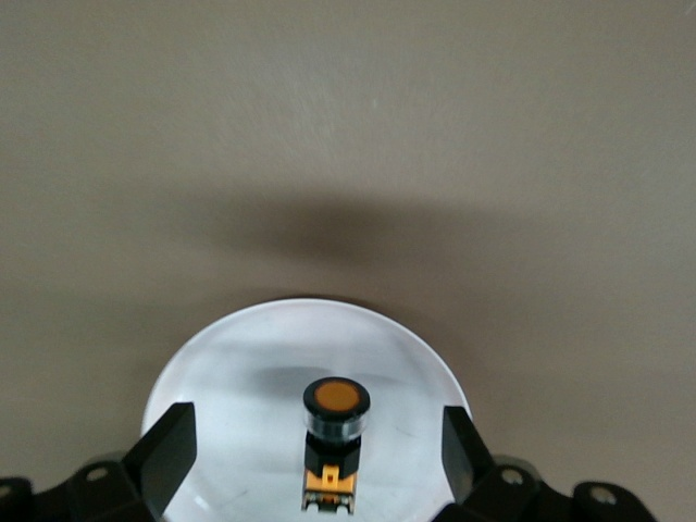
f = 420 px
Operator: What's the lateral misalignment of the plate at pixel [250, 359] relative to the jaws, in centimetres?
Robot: From here, 4.4 centimetres left.
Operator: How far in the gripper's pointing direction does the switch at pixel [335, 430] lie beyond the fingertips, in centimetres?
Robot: I'd say 3.8 centimetres.
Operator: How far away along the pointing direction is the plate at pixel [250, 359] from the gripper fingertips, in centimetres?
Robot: About 7.1 centimetres along the axis.
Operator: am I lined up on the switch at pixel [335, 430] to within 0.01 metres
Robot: nope
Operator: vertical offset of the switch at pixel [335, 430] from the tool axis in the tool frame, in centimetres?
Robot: Move the gripper 2.7 centimetres down.
